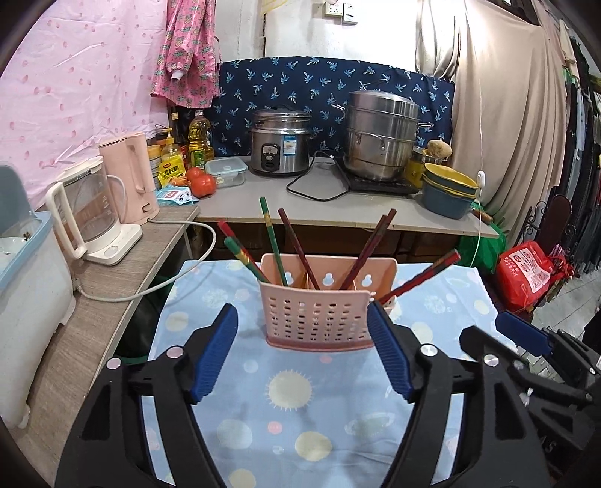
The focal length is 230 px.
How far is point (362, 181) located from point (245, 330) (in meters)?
0.640

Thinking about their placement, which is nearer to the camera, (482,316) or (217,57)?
(482,316)

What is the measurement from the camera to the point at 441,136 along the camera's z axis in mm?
891

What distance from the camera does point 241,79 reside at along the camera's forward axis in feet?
2.821

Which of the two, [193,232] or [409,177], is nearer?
[193,232]

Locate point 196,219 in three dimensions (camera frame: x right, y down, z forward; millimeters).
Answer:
(-302, -71, 618)

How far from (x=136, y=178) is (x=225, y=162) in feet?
1.393

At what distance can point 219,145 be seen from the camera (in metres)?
1.104

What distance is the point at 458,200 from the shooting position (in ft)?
2.123

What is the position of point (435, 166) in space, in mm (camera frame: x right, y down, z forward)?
(545, -315, 788)

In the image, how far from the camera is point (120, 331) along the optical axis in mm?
273

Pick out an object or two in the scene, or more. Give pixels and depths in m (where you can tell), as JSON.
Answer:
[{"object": "blue dotted tablecloth", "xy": [293, 420], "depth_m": 0.246}, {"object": "rice cooker", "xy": [282, 146], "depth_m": 0.793}, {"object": "red bag", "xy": [530, 274]}, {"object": "counter", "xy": [338, 210], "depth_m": 0.678}, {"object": "steamer pot", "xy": [381, 135], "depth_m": 0.679}, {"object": "pink perforated utensil basket", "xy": [316, 315], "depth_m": 0.293}]

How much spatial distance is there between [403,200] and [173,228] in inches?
30.01

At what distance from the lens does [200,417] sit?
0.233m

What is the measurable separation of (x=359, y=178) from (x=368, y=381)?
68.5 centimetres

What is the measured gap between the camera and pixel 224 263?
1.666 ft

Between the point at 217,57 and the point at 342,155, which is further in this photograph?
the point at 342,155

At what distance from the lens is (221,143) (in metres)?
1.101
